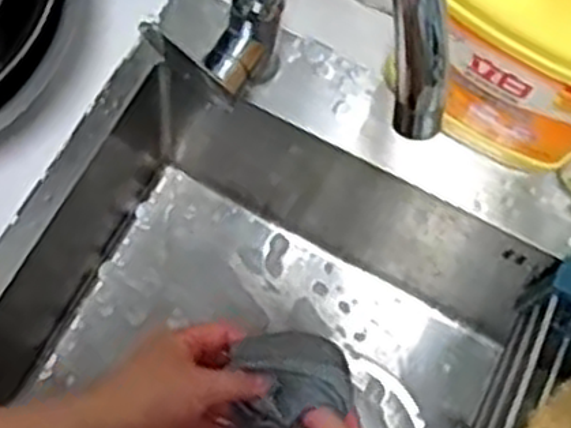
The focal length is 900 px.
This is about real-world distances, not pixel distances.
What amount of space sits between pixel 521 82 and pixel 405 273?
30.8cm

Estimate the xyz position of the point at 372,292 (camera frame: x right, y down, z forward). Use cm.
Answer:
(8.1, 7.5, 91.6)

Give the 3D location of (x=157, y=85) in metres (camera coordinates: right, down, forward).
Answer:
(-0.110, -0.110, 0.760)

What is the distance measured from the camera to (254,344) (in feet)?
1.961

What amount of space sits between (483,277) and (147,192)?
0.323 metres

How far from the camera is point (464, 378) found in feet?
2.932

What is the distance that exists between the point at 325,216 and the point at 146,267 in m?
0.183

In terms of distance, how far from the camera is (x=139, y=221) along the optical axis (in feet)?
2.900

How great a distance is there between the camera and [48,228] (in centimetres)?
68.7

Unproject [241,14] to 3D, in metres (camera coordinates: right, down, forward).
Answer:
(-0.033, -0.149, 0.667)

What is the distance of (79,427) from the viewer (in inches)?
19.96

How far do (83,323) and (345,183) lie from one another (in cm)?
28.6

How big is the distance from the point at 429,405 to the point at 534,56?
403 mm

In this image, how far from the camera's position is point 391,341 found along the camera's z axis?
2.962 ft

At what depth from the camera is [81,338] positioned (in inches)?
32.97

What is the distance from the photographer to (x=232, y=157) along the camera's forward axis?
91.2 centimetres

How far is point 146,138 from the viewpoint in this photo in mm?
826

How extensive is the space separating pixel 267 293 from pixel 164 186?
0.483ft
